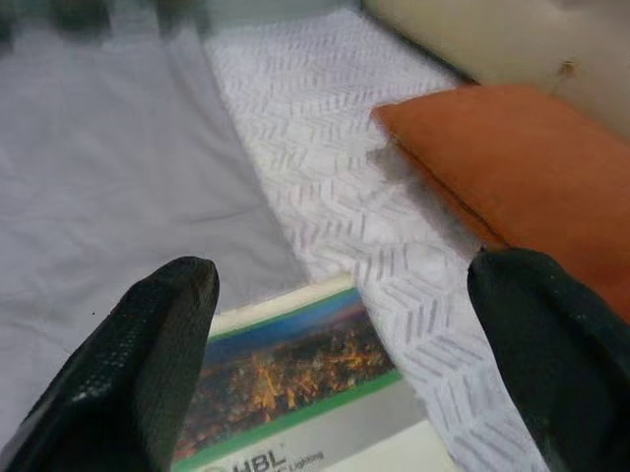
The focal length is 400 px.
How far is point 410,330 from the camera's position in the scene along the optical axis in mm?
361

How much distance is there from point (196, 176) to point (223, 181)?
0.034 m

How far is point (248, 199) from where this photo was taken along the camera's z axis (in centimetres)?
45.3

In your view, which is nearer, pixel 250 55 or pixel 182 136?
pixel 182 136

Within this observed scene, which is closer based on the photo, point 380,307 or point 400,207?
point 380,307

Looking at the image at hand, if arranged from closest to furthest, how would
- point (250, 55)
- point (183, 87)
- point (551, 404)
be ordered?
1. point (551, 404)
2. point (183, 87)
3. point (250, 55)

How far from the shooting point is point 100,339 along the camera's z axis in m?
0.063

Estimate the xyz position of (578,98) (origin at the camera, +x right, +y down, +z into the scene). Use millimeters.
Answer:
(334, -178, 507)

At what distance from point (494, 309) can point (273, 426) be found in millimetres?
240

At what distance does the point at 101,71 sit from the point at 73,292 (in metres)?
0.403

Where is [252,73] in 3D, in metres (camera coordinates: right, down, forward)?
(-0.113, -0.278, 0.670)

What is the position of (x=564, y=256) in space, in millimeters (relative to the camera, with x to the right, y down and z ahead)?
(198, 16, 318)

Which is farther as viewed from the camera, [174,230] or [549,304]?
[174,230]

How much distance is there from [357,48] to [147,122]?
1.416 feet

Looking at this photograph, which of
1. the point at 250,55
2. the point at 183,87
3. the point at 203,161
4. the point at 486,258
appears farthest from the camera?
the point at 250,55

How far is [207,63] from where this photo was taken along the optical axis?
65.5 centimetres

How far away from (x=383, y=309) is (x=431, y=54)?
22.45 inches

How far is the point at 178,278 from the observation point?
8.1 cm

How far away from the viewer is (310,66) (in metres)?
0.698

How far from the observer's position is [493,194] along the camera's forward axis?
367 millimetres

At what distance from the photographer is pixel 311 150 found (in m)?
0.540

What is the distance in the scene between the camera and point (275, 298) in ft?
1.171

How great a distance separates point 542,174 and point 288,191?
0.894 feet
